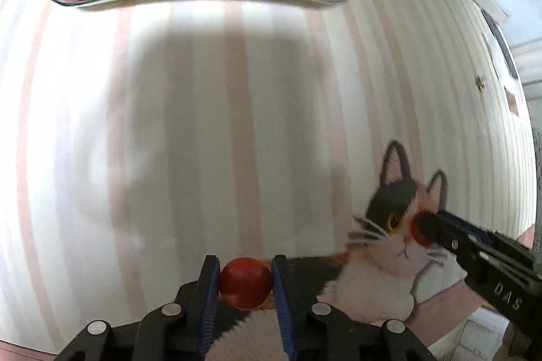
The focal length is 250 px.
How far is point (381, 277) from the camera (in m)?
0.180
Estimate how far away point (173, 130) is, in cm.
14.9
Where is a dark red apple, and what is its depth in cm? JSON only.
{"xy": [245, 279], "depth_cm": 11.0}
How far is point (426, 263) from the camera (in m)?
0.190
